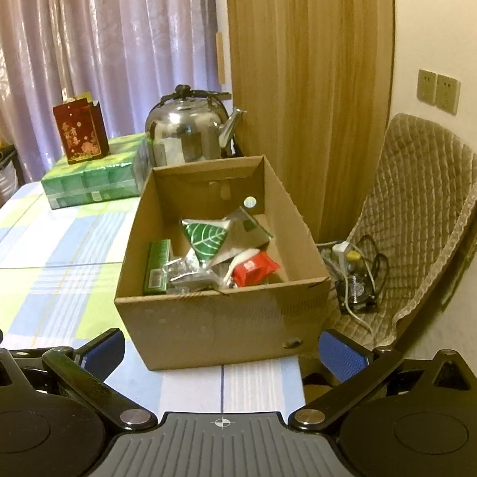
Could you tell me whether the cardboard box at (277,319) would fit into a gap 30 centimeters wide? yes
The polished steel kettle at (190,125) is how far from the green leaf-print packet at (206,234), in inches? It's about 15.2 inches.
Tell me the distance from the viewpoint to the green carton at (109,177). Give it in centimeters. Around 67.0 centimeters.
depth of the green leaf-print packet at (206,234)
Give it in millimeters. Roughly 425 millimeters from the viewpoint.
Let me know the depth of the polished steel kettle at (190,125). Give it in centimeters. I'd say 67.3 centimeters.
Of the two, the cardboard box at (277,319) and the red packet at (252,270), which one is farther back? It's the red packet.
